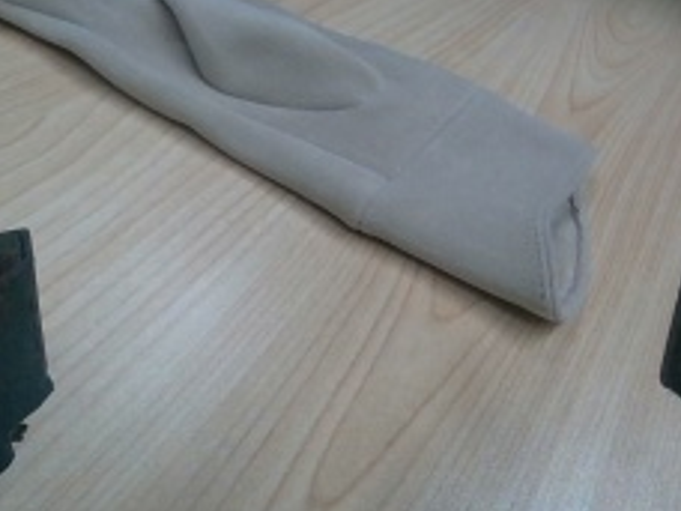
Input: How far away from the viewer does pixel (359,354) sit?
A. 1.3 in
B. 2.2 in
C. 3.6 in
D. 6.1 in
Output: D
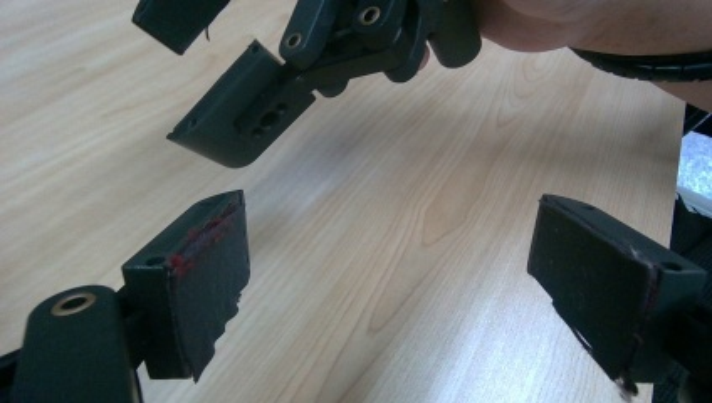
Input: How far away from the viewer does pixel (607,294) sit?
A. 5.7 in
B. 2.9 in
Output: B
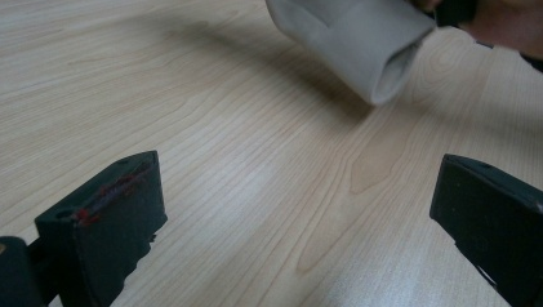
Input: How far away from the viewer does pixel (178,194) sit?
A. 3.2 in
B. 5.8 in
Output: B
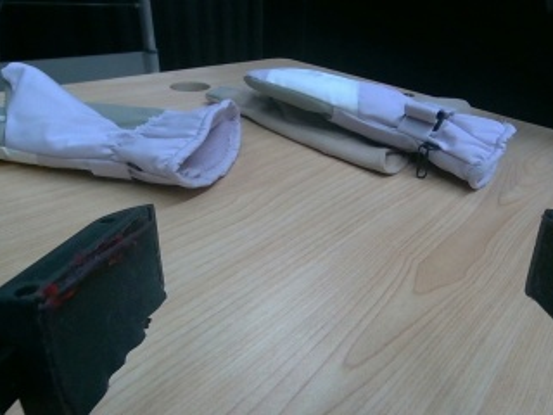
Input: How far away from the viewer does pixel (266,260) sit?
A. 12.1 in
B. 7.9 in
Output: B
